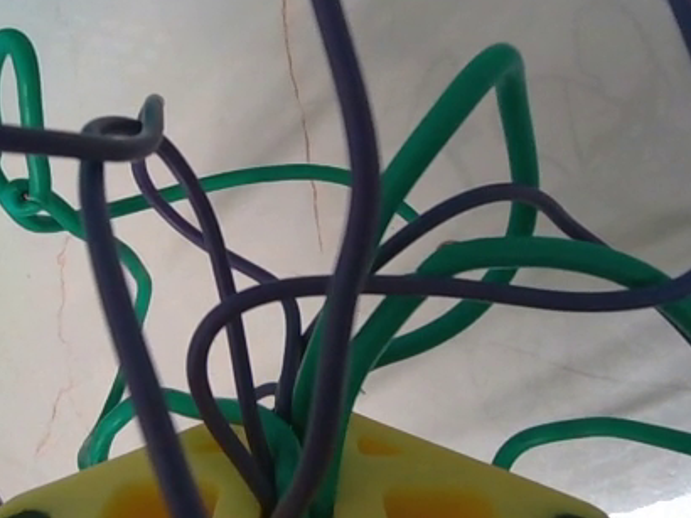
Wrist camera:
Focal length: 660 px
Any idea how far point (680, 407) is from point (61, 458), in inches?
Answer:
8.0 inches
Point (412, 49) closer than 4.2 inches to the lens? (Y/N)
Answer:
N
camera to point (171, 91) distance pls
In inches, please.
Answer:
6.9 inches
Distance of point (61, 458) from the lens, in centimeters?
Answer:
24.0 centimeters
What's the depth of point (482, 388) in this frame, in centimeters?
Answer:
15.1 centimeters
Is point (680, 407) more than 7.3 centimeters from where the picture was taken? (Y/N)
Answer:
Y
